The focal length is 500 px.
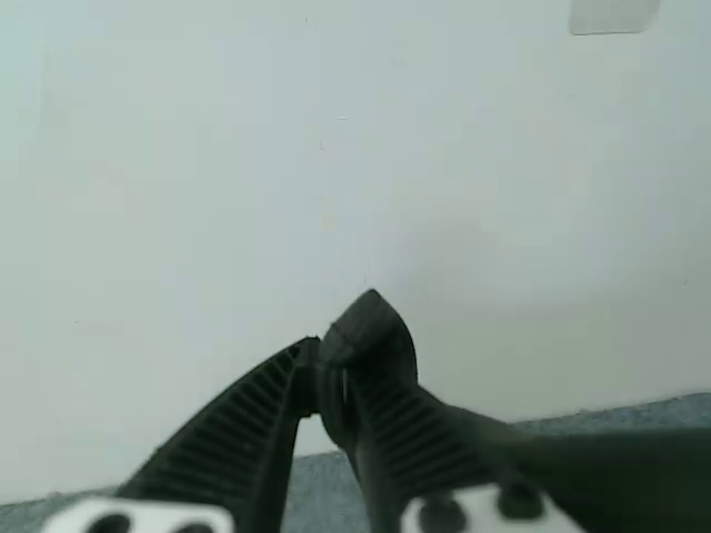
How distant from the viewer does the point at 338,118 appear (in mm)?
320

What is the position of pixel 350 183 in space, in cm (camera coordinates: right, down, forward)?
(-0.2, -5.8, 34.3)

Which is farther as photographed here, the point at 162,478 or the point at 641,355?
the point at 641,355

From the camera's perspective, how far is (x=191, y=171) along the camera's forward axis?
1.068 feet

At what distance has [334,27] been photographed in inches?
11.45

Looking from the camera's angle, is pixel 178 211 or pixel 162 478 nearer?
pixel 162 478

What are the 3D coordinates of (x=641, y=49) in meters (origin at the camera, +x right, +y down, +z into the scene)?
(0.180, -0.137, 0.315)

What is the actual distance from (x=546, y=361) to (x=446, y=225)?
0.167 meters

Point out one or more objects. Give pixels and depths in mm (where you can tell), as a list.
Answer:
- plain pale wall [334, 133]: 324 mm
- shirt [600, 468]

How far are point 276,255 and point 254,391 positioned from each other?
0.862ft

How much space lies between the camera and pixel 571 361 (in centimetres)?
44.1

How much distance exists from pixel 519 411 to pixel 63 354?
39.1 centimetres

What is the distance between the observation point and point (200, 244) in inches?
13.94

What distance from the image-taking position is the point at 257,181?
335 mm

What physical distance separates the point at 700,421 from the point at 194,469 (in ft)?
1.701

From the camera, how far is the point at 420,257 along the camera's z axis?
377 millimetres

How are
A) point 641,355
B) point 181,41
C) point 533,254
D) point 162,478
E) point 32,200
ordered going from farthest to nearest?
1. point 641,355
2. point 533,254
3. point 32,200
4. point 181,41
5. point 162,478

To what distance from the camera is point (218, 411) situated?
0.100m
